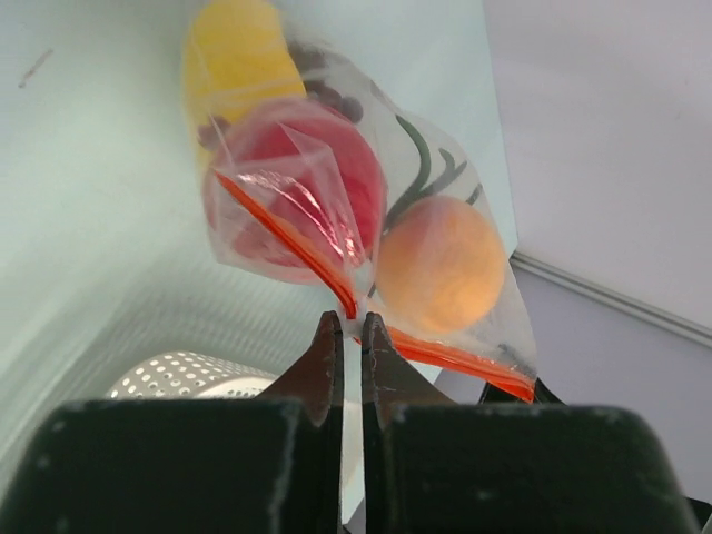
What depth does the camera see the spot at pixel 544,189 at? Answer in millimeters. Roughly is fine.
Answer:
753 millimetres
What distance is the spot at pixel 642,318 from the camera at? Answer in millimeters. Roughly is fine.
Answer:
886 millimetres
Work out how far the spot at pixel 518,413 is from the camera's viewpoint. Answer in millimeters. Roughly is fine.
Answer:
34 millimetres
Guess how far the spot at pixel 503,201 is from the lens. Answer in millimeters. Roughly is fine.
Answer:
802 millimetres
